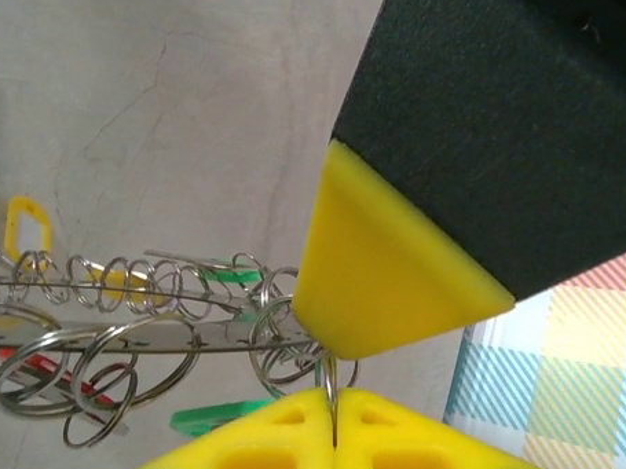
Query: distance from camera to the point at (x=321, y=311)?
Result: 10 centimetres
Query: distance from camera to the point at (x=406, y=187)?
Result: 8 centimetres
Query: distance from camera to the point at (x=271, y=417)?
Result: 8 centimetres
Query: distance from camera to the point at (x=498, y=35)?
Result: 7 centimetres
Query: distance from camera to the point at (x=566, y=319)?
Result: 62 centimetres
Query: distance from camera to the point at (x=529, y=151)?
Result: 7 centimetres
